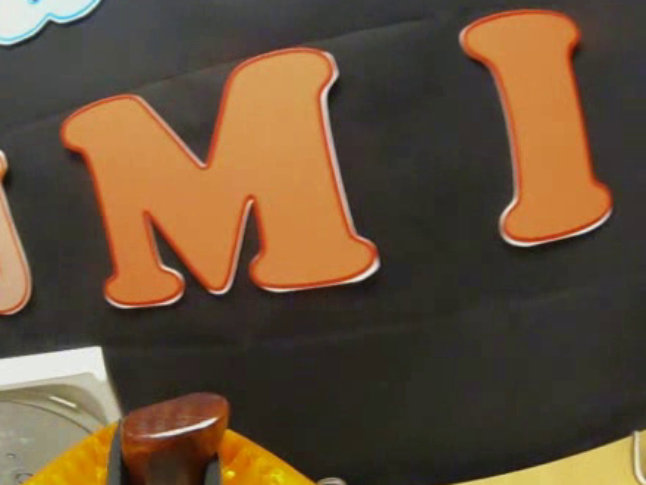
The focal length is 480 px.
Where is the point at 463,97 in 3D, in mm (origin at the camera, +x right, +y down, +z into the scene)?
(173, -178, 508)

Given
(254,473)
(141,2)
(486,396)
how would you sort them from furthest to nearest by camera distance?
1. (486,396)
2. (141,2)
3. (254,473)

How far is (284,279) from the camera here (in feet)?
1.842

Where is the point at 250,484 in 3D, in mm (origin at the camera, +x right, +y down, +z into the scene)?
(-13, 70, 107)

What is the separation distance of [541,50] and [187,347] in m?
0.621

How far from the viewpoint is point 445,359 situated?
0.569 m

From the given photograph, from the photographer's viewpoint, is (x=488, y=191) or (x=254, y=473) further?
(x=488, y=191)

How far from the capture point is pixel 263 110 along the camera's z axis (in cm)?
51.7

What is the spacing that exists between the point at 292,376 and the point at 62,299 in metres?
0.355

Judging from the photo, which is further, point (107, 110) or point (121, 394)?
point (121, 394)

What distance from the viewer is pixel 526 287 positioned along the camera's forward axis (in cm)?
54.3

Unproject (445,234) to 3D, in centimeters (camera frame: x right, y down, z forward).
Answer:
(14.5, -0.9, 54.0)

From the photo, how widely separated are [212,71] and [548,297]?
20.16 inches

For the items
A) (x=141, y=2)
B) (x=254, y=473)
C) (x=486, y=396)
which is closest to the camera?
(x=254, y=473)

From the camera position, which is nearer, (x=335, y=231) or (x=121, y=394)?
(x=335, y=231)

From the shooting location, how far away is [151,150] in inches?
21.04

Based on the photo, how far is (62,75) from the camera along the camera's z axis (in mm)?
525

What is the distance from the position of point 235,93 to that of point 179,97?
69 millimetres

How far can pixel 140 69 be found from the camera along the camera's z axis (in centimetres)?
51.4

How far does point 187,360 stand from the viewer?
60.0cm

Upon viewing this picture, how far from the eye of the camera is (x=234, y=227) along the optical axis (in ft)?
1.807

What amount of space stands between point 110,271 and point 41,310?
16.1cm

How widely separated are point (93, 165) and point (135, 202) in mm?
82
